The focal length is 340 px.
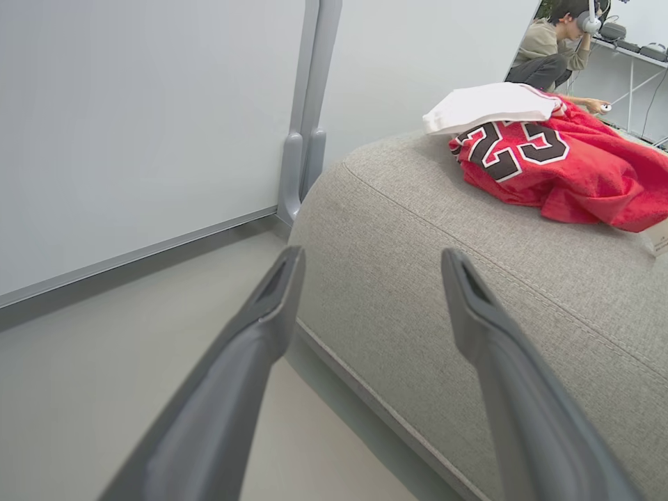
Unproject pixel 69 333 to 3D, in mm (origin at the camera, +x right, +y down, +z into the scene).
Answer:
(-371, 117, 500)

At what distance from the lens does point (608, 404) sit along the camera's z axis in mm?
230

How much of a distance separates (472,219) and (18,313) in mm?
627

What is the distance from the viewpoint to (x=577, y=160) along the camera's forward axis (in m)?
0.27

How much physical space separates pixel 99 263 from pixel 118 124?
0.21 m

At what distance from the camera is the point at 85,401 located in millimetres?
439

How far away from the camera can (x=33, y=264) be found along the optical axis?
448mm

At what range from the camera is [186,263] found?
0.65m

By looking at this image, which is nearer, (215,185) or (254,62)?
(254,62)

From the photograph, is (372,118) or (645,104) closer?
(372,118)

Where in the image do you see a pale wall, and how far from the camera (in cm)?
[91,140], 41.4 cm

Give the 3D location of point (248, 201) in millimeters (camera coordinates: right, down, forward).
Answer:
(-160, -94, 657)

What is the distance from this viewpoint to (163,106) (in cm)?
44.9

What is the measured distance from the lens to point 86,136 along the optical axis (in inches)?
16.05

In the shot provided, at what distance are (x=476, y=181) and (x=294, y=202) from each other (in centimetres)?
44.6

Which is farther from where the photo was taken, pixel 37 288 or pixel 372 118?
pixel 372 118

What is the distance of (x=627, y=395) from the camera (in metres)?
0.23

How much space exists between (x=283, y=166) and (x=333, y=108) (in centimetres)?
15.8
